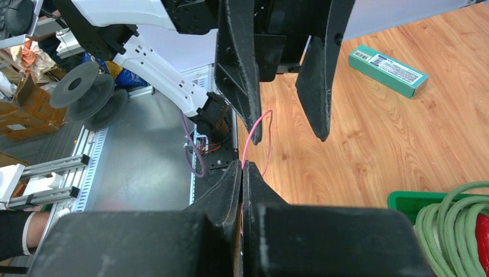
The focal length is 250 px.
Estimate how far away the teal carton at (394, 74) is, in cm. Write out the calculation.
Actual size ≈ 19.3 cm
Edge pixels: (350, 52), (421, 88)
Apparent size = √((421 - 350)² + (88 - 52)²) = 80 px
Distance = focal length × actual size / apparent size = 250 × 19.3 / 80 = 60.3 cm
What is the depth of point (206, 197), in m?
0.090
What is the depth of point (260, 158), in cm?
62.0
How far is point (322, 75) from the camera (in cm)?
19.7
